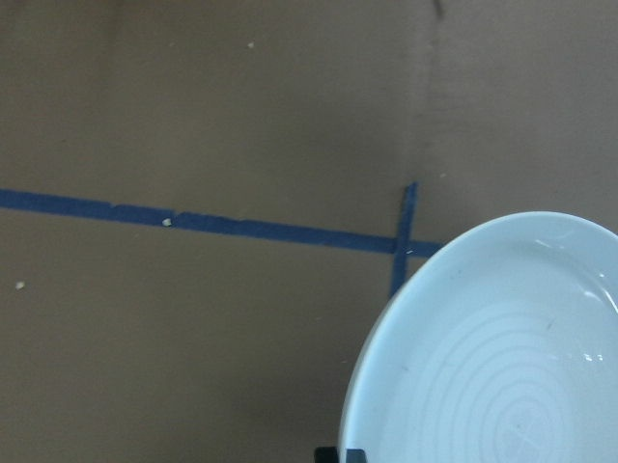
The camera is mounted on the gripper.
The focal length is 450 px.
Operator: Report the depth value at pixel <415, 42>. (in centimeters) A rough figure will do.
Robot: 31
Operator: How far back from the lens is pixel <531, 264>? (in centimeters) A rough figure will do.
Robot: 20
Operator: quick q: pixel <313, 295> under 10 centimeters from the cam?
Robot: no
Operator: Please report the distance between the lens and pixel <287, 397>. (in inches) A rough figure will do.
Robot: 11
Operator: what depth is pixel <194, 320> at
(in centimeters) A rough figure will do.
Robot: 27
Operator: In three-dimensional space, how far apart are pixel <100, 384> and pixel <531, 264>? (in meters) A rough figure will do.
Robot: 0.24
